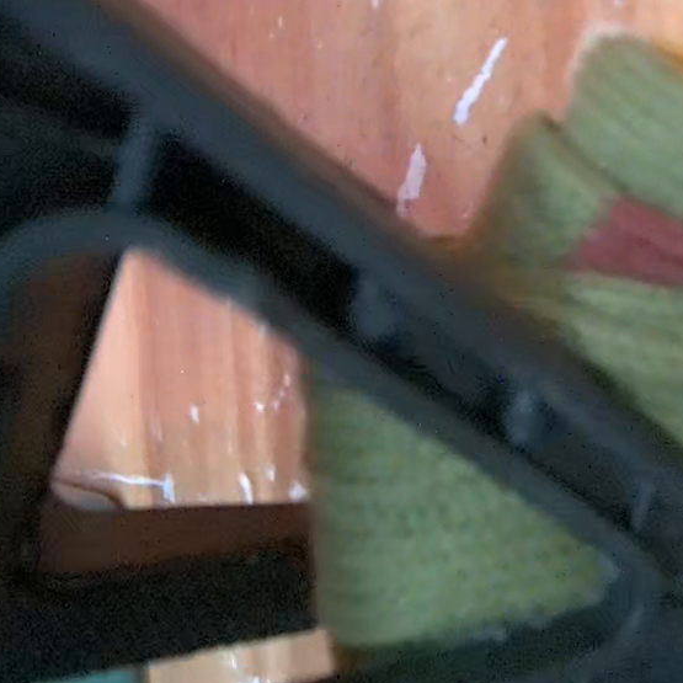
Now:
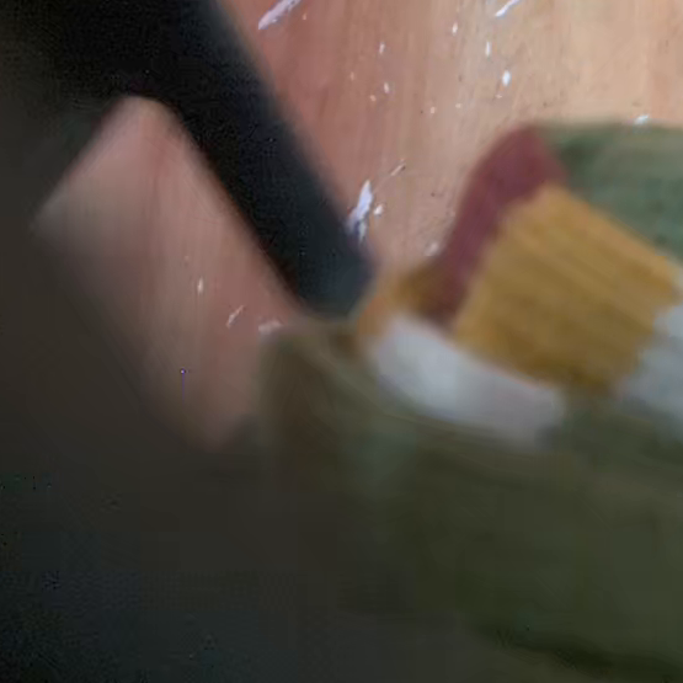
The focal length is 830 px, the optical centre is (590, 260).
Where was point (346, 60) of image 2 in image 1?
out of view
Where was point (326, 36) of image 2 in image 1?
out of view
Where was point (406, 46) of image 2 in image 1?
out of view
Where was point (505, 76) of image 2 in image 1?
out of view
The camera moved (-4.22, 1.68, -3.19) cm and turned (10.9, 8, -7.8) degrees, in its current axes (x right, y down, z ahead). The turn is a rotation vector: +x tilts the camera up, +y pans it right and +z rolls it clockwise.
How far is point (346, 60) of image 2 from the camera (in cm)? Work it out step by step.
In image 1: out of view, so can't triangulate
Depth ≈ 24.6 cm
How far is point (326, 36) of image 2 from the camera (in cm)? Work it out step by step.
In image 1: out of view, so can't triangulate
Depth ≈ 25.5 cm
